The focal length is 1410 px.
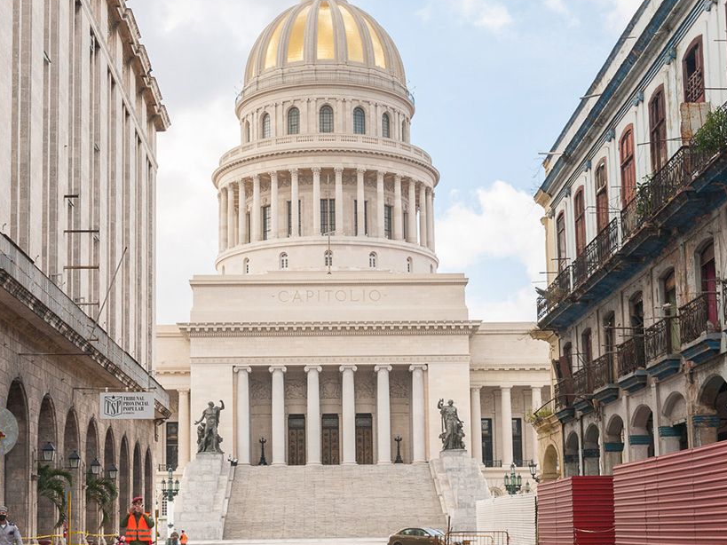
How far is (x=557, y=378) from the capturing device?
159 feet

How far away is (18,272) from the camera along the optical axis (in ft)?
108

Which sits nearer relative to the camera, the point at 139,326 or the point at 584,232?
the point at 584,232

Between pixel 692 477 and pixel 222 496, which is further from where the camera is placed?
pixel 222 496

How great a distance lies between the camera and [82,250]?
45.5 metres

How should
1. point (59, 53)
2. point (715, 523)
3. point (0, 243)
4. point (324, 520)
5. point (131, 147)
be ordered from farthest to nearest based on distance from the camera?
point (324, 520) → point (131, 147) → point (59, 53) → point (0, 243) → point (715, 523)

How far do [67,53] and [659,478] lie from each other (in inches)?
917

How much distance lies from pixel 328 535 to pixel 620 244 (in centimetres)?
4153

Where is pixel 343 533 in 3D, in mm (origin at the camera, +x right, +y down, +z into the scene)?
(-1045, 13937, 75553)

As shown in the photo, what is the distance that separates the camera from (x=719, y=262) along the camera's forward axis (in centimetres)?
2979

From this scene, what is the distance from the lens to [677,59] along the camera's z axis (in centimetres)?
3310

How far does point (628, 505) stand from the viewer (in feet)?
107

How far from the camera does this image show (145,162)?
203ft

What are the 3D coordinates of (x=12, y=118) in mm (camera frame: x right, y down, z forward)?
(-9053, -3976, 36361)

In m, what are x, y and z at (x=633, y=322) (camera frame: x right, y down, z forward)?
(7.25, 1.35, 37.93)

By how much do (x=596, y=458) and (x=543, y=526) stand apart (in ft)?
12.2

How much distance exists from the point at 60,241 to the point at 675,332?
1847 cm

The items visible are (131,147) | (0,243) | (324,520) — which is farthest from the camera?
(324,520)

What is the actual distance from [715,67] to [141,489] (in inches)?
1422

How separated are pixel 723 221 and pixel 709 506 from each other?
6.61 m

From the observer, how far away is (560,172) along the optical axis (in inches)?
1879

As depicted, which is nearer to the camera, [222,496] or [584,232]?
[584,232]

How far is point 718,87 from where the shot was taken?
29778 millimetres
